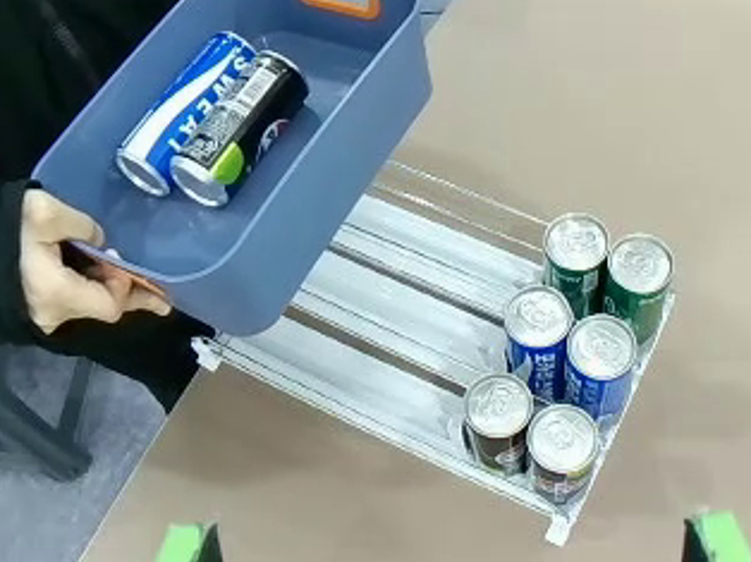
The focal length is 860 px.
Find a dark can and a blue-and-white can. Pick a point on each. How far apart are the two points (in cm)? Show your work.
Dark can: at (247, 123), depth ~ 60.3 cm
Blue-and-white can: at (216, 70), depth ~ 62.2 cm
Gap across the image ~ 5.4 cm
Depth gap = 62.2 - 60.3 = 1.9 cm
Total distance = sqrt(gap across the image**2 + depth gap**2) = sqrt(5.4**2 + 1.9**2) = 5.7 cm
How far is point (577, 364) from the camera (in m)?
0.62
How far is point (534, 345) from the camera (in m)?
0.63
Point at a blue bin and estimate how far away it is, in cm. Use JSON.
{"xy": [230, 266], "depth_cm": 52.0}
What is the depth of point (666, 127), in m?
0.89
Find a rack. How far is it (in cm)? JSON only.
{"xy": [391, 331], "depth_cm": 79.3}
